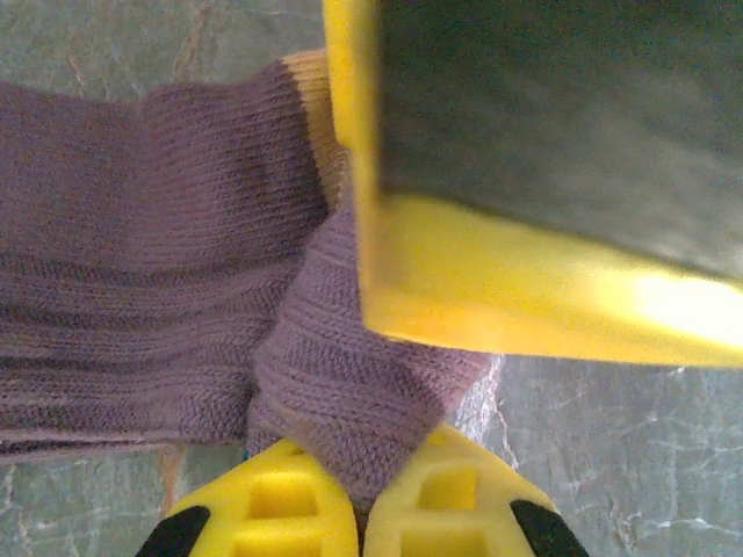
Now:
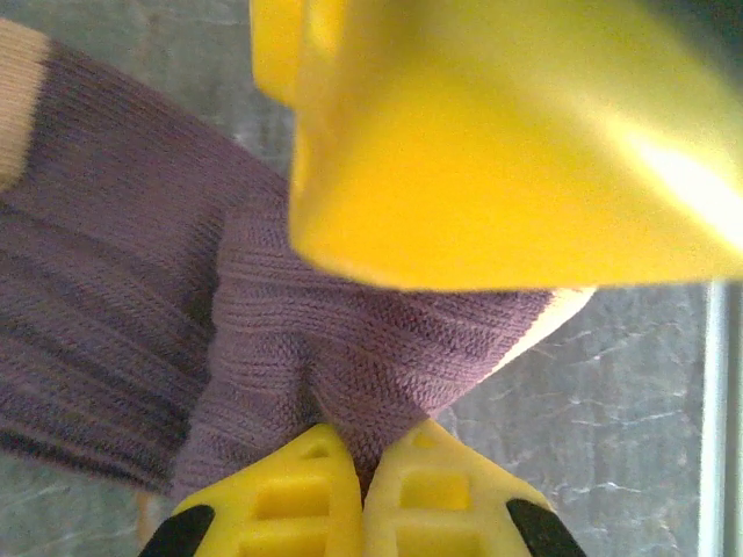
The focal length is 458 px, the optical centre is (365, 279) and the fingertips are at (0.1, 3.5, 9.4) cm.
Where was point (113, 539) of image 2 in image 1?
[138, 518]
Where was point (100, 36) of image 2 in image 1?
[156, 29]
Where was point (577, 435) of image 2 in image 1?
[655, 458]
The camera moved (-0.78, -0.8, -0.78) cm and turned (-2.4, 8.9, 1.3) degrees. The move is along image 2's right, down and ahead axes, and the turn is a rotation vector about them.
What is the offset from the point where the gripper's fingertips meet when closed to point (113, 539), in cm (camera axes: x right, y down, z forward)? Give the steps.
Same point in image 1: (138, 518)
Lens distortion: small
Without the rotation = (138, 518) rotated by (2.4, -8.9, -1.3) degrees = (54, 521)
Parallax in x = 54 - 113 = -59 px
Pixels from centre = 54 - 365 = -311 px
Depth = (focal length · move right - pixels from centre · move ahead) / parallax = (458 · (-0.78) - (-311) · (-0.78)) / (-59) = (-357.24 - 242.58) / (-59) = -599.82 / (-59) = 10.2 cm
Right of the camera = (x - centre x) · depth / focal length = (113 - 365) · 10.2 / 458 = -5.6 cm
Down from the camera = (y - centre y) · depth / focal length = (539 - 279) · 10.2 / 458 = 5.8 cm
Offset = (right, down, depth) - fingertips = (-5.6, 5.8, 10.2) - (0.1, 3.5, 9.4) = (-5.7, 2.3, 0.8) cm
If I closed now, would that point be between the fingertips? no
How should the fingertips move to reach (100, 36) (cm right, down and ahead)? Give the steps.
Same point in image 1: (156, 29)
Lens distortion: small
Without the rotation = (156, 29) rotated by (2.4, -8.9, -1.3) degrees = (49, -15)
Parallax in x = 49 - 100 = -51 px
Pixels from centre = 49 - 365 = -316 px
Depth = (focal length · move right - pixels from centre · move ahead) / parallax = (458 · (-0.78) - (-316) · (-0.78)) / (-51) = (-357.24 - 246.48) / (-51) = -603.72 / (-51) = 11.8 cm
Right of the camera = (x - centre x) · depth / focal length = (100 - 365) · 11.8 / 458 = -6.8 cm
Down from the camera = (y - centre y) · depth / focal length = (36 - 279) · 11.8 / 458 = -6.3 cm
Offset = (right, down, depth) - fingertips = (-6.8, -6.3, 11.8) - (0.1, 3.5, 9.4) = (-6.9, -9.8, 2.4) cm
If I closed now, would that point be between the fingertips? no
